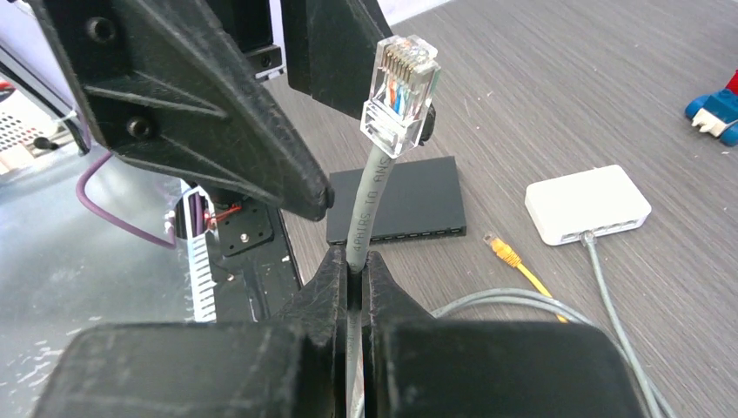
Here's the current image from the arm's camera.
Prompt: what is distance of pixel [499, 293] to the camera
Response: 0.382m

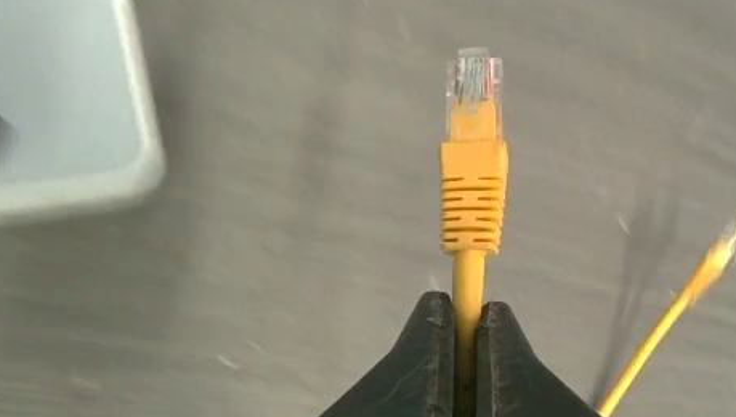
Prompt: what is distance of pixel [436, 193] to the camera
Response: 0.295m

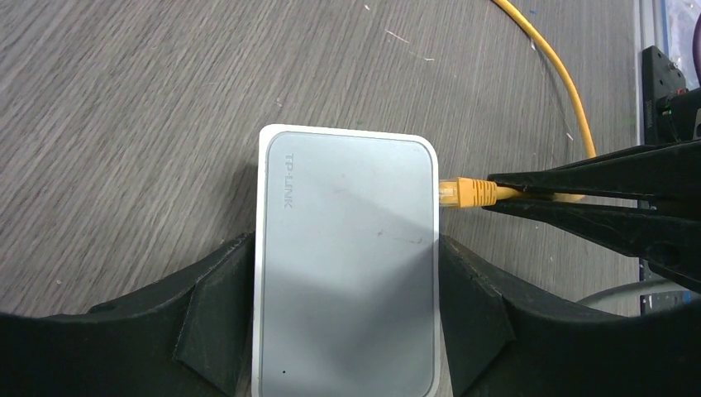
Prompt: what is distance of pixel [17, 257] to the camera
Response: 0.116m

